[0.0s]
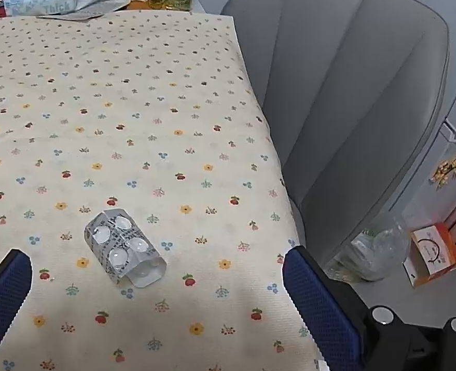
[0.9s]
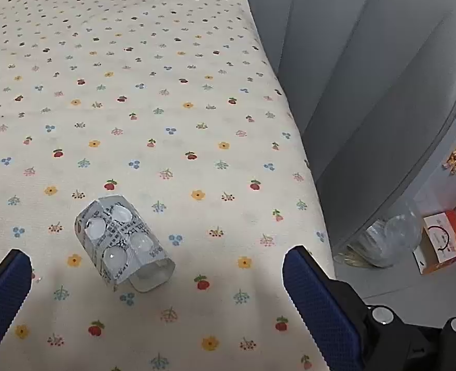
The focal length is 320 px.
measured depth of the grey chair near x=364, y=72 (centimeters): 48.4
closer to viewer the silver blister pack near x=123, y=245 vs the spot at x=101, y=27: silver blister pack near x=123, y=245
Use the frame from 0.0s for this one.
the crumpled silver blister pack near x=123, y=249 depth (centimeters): 16.0
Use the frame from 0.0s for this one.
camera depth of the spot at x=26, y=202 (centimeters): 19.8
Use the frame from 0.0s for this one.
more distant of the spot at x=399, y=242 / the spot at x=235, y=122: spot at x=399, y=242
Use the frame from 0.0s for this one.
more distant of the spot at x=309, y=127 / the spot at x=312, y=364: spot at x=309, y=127
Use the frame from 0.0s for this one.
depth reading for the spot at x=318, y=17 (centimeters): 54.3
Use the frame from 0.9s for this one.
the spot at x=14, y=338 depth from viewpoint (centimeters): 11.4
